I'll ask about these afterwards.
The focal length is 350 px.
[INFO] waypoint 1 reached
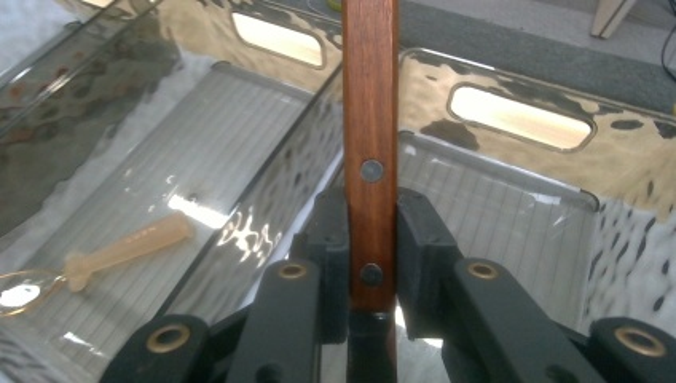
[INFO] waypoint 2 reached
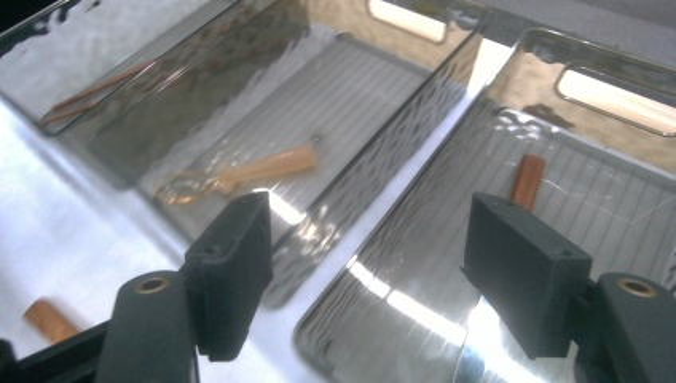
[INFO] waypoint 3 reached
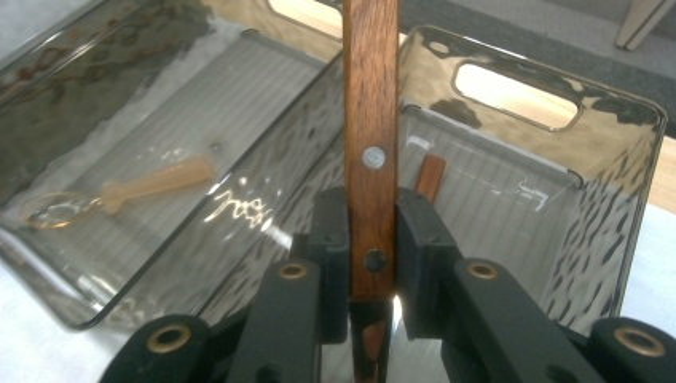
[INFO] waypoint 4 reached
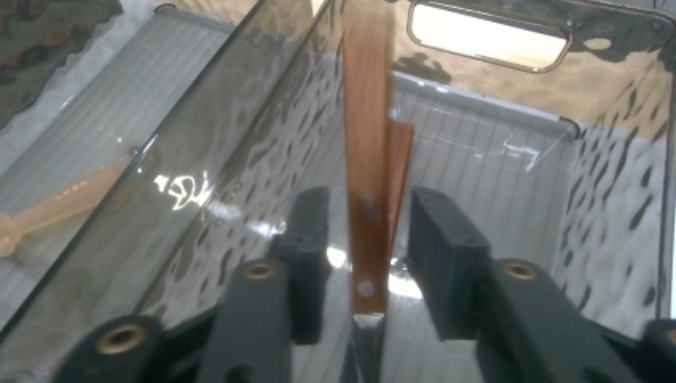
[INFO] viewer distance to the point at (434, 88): 9.3 inches
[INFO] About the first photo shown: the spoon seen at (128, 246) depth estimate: 8.8 inches
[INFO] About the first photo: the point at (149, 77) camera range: 11.4 inches
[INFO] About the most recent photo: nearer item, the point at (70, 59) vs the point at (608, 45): the point at (608, 45)
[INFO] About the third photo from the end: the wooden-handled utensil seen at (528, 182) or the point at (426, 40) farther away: the point at (426, 40)
